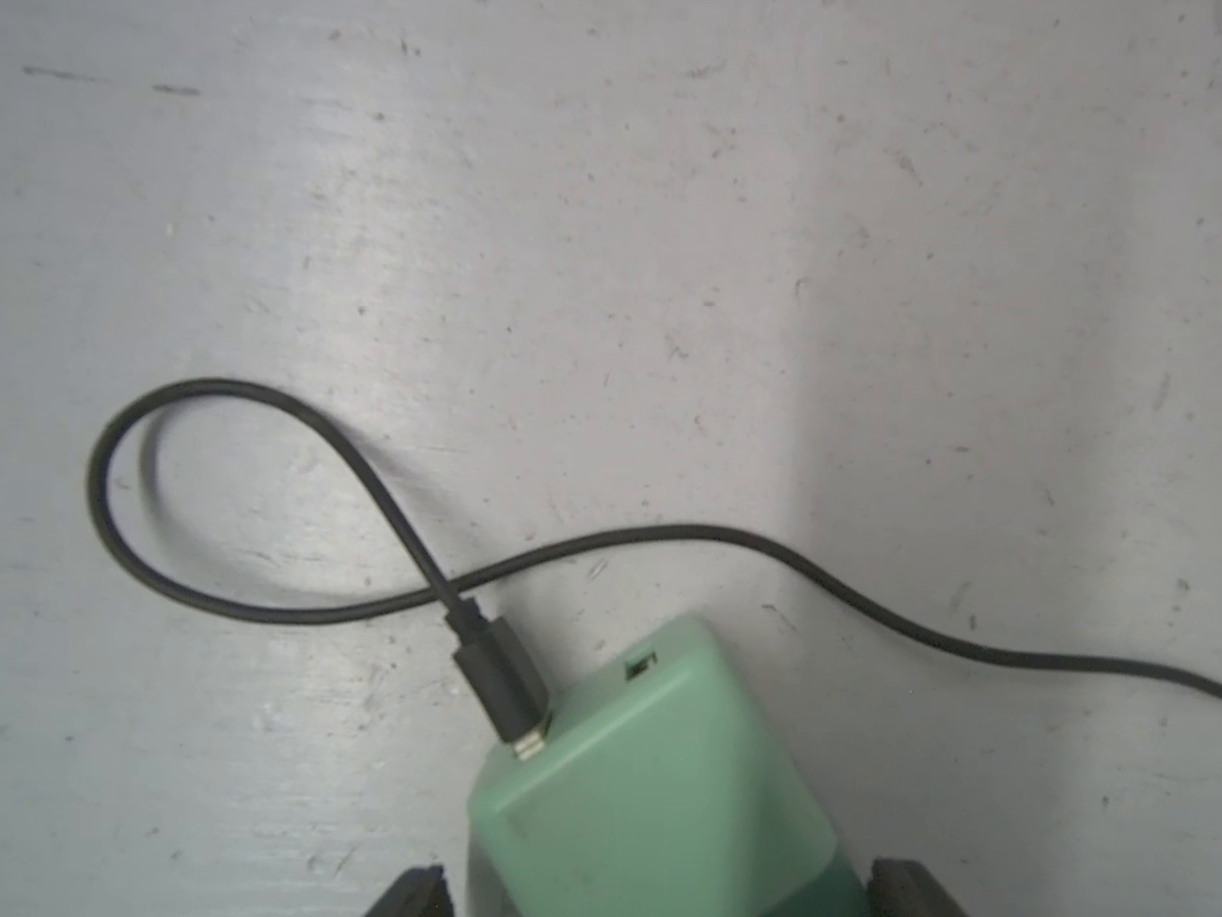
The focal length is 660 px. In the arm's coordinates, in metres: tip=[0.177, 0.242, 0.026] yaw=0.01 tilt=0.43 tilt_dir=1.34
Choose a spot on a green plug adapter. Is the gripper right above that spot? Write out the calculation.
Green plug adapter: at (658, 839)
Going straight down, the gripper lands at: (634, 884)
Offset right in the image ~ 0.001 m
Offset up in the image ~ 0.012 m
Image right, in the arm's axes = (cos(yaw), sin(yaw)) = (cos(0.01), sin(0.01)) = (1.000, 0.010)
Image up, in the arm's axes = (-sin(yaw), cos(yaw)) = (-0.010, 1.000)
Move = offset right * image right + offset up * image up = 0.001 * (1.000, 0.010) + 0.012 * (-0.010, 1.000) = (0.001, 0.012) m
Target = tip + move = (0.177, 0.242) + (0.001, 0.012) = (0.178, 0.254) m
Length of the move = sqrt(0.001**2 + 0.012**2) = 0.012 m
Lined up (within 0.02 m)? 0.012 < 0.02, so yes
